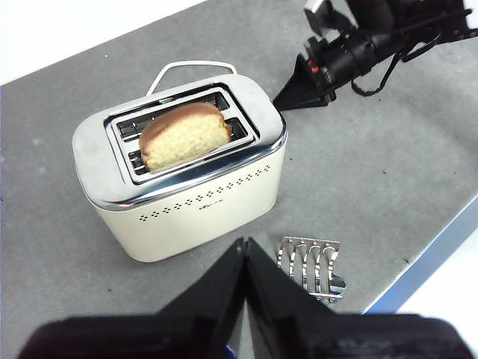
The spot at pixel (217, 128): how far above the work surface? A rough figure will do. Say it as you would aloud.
Two hundred millimetres

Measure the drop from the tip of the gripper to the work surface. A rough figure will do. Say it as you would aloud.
Three hundred seventy-one millimetres

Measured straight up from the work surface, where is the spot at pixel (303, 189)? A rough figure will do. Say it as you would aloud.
Zero millimetres

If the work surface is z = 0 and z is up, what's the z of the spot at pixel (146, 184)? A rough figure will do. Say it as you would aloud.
One hundred eighty-six millimetres

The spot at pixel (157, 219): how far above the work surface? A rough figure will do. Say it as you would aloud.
One hundred thirty-nine millimetres

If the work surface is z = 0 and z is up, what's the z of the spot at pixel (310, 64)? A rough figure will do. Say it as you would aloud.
One hundred forty-two millimetres

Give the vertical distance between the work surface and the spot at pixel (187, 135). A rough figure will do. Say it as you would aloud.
Two hundred four millimetres

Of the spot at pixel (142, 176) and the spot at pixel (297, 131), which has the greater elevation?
The spot at pixel (142, 176)

